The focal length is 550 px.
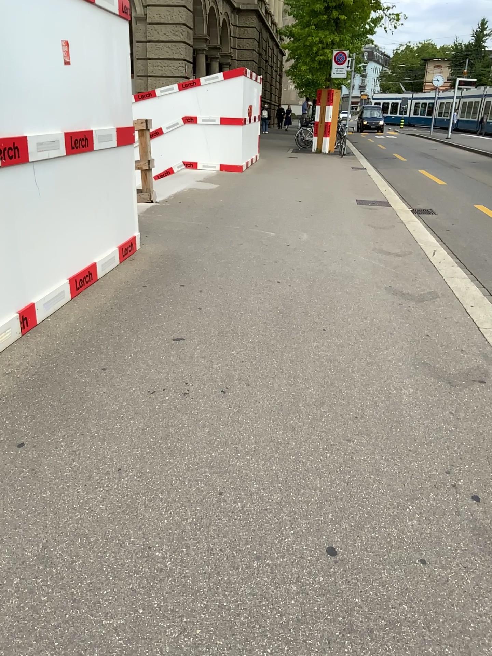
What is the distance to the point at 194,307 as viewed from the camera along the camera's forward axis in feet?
12.7

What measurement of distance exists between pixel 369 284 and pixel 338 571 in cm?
314

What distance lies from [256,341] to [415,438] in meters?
1.21

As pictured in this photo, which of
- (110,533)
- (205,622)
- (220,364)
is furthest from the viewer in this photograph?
(220,364)

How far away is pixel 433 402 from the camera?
9.21 ft

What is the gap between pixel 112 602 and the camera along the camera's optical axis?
1.59 m

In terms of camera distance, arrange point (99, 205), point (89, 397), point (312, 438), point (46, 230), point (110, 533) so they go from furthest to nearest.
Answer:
point (99, 205) > point (46, 230) > point (89, 397) > point (312, 438) > point (110, 533)

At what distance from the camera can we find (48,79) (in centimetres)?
336

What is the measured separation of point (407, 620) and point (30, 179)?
9.79 feet

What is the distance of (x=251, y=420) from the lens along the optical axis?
2.55 m

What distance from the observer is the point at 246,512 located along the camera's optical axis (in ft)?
6.47

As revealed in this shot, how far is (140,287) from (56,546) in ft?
8.72

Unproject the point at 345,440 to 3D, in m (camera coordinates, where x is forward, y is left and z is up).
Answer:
(2.44, -0.44, -0.51)

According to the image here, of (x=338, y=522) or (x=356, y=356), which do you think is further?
(x=356, y=356)

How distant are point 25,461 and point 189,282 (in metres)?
2.44

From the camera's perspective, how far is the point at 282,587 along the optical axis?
167 cm

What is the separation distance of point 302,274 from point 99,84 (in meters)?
2.21

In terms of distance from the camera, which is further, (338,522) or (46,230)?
(46,230)

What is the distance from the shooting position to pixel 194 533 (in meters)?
1.86

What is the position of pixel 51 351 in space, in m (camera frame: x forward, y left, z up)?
(3.09, 1.11, -0.14)

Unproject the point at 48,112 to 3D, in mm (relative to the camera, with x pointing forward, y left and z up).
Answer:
(3381, 1229, 1321)

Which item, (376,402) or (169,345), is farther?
(169,345)

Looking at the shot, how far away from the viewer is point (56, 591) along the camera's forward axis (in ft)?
5.28
